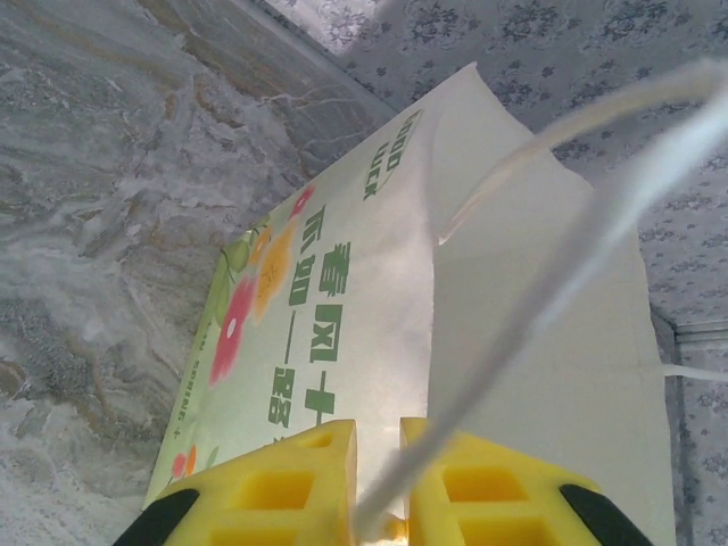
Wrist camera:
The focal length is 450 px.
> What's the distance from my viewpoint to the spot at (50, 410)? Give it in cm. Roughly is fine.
That's 27 centimetres.
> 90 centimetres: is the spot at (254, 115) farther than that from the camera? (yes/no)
No.
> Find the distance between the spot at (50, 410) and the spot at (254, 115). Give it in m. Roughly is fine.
Close to 0.28 metres.
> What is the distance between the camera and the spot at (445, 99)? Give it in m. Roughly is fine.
Maybe 0.16 metres.
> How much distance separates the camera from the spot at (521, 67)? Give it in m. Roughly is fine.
Looks like 0.45 metres.
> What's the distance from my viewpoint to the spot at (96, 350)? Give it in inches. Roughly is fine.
The spot at (96, 350) sits about 12 inches away.
